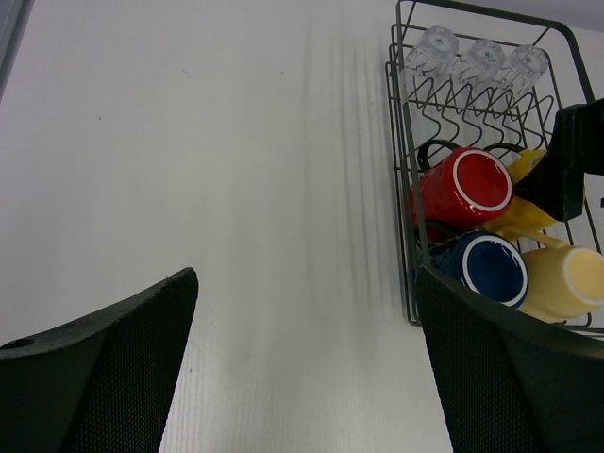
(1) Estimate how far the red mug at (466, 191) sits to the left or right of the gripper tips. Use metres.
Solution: right by 0.163 metres
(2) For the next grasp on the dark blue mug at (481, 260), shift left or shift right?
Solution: right
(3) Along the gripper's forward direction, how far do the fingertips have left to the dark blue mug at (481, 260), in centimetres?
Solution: 12.1 centimetres
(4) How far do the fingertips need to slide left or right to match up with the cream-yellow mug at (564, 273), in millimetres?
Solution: right by 244 millimetres
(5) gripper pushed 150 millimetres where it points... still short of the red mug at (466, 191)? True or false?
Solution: true
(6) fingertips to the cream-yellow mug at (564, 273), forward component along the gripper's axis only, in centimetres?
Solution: 10.6 centimetres
